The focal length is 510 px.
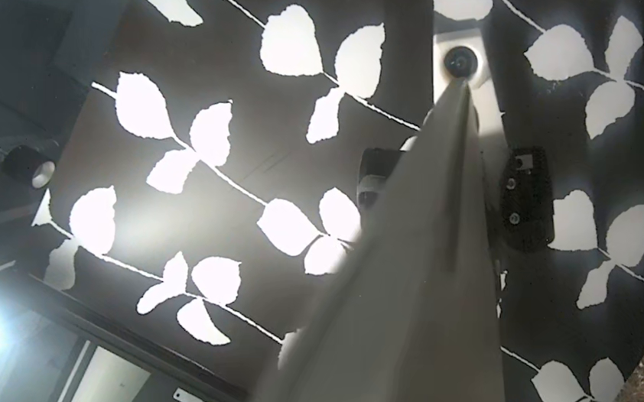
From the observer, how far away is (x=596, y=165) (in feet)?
2.326

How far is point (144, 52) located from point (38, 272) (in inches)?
14.94

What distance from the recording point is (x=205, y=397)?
0.932m

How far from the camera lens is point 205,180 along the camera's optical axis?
0.868m

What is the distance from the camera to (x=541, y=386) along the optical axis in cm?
80.3

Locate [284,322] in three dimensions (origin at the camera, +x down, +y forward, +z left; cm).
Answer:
(18.8, 89.6, 5.1)

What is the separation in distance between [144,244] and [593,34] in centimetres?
75.6

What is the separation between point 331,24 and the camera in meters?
0.773

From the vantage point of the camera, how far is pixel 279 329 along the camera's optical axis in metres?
0.900

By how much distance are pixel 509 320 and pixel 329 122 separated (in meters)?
0.411

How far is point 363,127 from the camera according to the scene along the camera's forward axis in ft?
2.601

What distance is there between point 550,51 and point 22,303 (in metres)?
0.921

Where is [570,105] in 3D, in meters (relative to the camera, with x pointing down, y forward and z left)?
(-0.134, 0.702, -0.370)

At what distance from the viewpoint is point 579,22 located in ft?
2.221

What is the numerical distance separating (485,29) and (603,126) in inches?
8.82

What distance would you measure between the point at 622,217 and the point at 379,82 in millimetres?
422

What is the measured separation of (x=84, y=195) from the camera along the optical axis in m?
0.913

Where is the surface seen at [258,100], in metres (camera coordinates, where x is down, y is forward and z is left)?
(-0.140, 0.823, 0.085)
